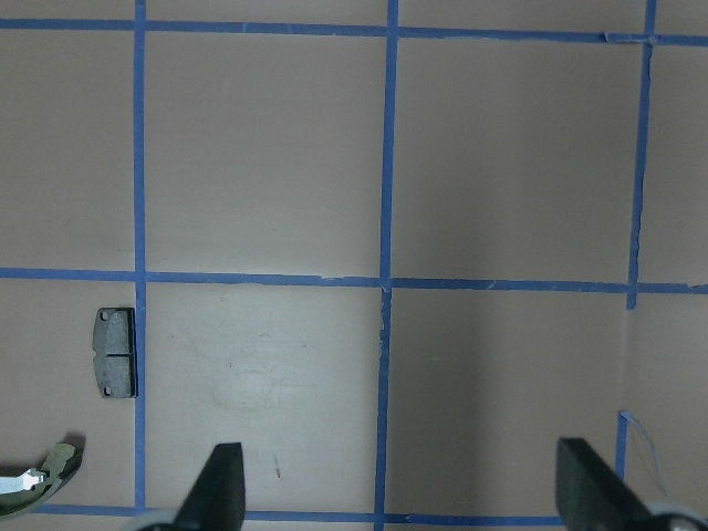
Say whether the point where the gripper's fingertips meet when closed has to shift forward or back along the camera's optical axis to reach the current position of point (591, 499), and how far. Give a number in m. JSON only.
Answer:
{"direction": "back", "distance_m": 0.037}

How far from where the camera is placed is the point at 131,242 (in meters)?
0.498

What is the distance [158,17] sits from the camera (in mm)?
485

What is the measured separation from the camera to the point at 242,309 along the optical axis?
1.651ft

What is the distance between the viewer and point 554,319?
1.657 ft

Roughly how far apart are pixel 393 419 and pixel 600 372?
0.210m

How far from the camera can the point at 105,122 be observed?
1.610ft

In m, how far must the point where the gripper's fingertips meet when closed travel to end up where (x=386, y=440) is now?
0.371

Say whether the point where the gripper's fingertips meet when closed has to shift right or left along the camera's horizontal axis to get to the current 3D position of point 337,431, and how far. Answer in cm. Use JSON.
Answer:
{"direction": "left", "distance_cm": 3.1}

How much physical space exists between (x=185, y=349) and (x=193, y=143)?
20.0 centimetres

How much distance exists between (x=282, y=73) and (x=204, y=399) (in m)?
0.327

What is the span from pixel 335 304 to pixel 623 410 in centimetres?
30.6

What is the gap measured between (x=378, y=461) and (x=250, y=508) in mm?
138

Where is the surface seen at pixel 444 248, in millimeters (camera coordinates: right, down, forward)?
(85, -19, 500)

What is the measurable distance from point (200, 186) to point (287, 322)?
0.156 meters

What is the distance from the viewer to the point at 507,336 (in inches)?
19.92

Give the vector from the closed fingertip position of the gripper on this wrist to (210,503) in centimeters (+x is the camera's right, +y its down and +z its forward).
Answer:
(-4.5, -0.4, -4.5)

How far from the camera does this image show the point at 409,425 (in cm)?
51.1

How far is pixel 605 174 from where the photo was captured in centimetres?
49.6

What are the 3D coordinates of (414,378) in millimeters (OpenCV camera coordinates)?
(57, 110, 508)

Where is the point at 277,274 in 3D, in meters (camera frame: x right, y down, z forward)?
(-0.078, 0.007, 0.501)

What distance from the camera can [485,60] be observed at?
1.604ft
